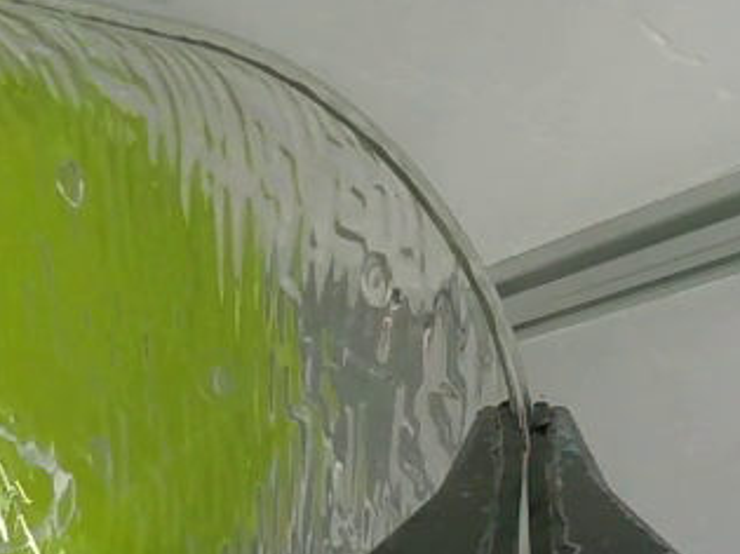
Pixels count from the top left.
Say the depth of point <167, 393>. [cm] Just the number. 22.3
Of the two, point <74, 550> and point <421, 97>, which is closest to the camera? point <74, 550>
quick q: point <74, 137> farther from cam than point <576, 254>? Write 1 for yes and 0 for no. 0
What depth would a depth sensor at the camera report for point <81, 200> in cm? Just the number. 21.4
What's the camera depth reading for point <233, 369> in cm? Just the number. 21.8
